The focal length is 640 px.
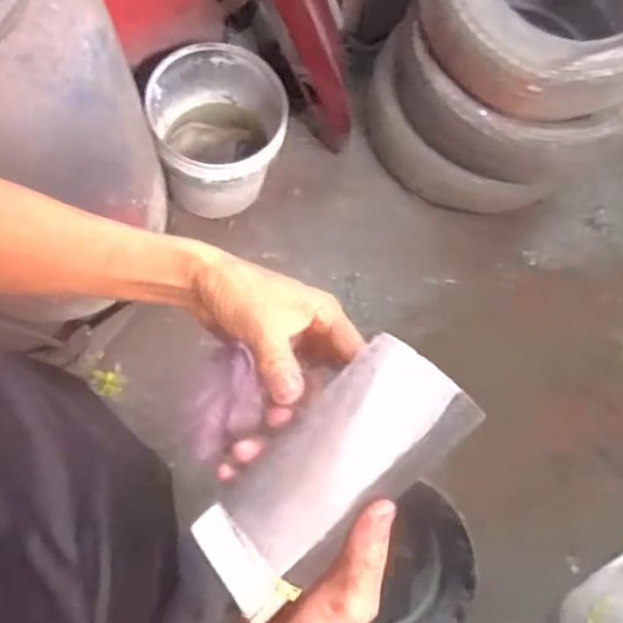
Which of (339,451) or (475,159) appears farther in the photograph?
(475,159)

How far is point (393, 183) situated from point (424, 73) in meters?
0.328

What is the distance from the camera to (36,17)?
66.0 centimetres

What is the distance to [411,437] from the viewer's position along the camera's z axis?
35.8 centimetres

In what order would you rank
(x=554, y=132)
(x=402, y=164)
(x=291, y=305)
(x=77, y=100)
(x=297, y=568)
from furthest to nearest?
(x=402, y=164), (x=554, y=132), (x=77, y=100), (x=291, y=305), (x=297, y=568)

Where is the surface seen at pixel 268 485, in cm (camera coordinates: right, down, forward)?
(-2.5, 9.9, 37.4)

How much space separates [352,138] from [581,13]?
22.92 inches

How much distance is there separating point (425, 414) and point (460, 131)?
106.3 centimetres

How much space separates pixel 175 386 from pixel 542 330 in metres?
0.862

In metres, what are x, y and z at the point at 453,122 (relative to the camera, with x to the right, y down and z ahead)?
(0.289, -0.391, 1.294)

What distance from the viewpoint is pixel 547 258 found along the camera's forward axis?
59.72 inches

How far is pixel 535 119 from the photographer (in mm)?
1233

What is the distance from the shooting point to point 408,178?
1494 mm

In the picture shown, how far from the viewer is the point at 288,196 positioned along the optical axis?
1.562 metres

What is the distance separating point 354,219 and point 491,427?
587 millimetres

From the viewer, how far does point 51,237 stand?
43.3cm

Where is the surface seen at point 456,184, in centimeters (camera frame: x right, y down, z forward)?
(32.8, -29.2, 144.6)

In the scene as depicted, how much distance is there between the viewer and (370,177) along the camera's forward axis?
1548mm

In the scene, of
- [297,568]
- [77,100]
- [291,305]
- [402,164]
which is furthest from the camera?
[402,164]

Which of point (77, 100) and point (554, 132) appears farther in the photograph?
point (554, 132)

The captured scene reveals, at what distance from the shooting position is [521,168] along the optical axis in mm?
1337

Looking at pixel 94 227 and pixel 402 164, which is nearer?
pixel 94 227

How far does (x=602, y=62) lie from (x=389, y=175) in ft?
1.756
